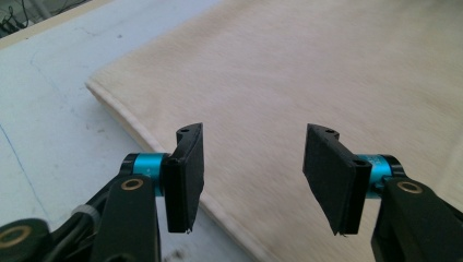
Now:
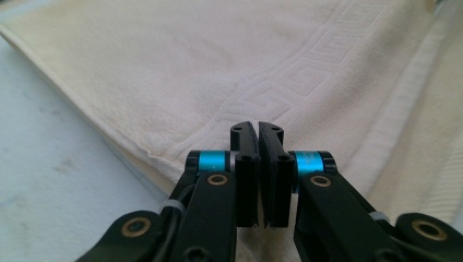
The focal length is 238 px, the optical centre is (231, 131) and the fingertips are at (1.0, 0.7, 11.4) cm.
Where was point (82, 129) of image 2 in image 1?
[128, 148]
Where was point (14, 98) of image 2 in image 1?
[62, 114]
